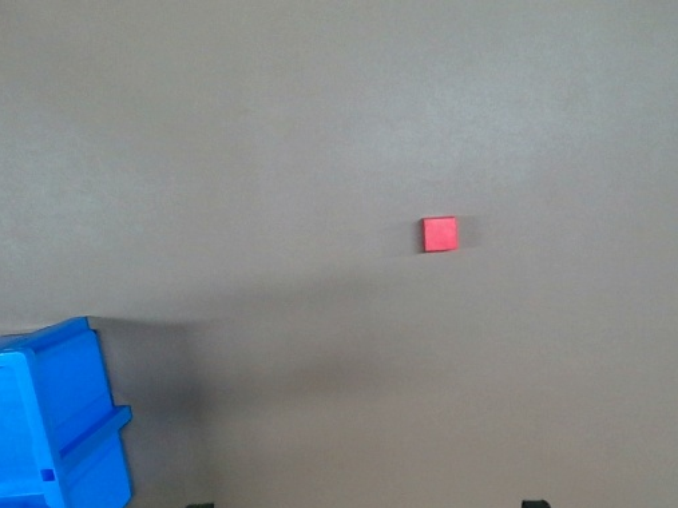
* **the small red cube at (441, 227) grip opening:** 36 mm
